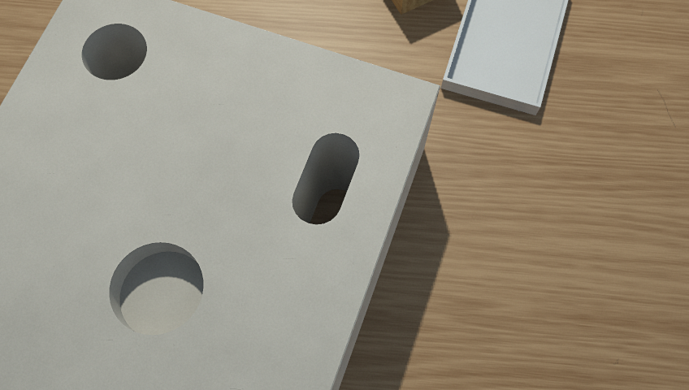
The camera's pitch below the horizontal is 70 degrees.
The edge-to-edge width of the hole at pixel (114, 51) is 2.9 cm.
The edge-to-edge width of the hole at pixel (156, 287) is 3.7 cm.
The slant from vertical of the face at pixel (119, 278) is 1 degree.
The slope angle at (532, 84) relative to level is 0 degrees.
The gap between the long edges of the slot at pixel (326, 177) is 2.0 cm.
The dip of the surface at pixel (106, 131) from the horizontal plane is 0 degrees.
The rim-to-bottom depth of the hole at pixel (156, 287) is 1.4 cm.
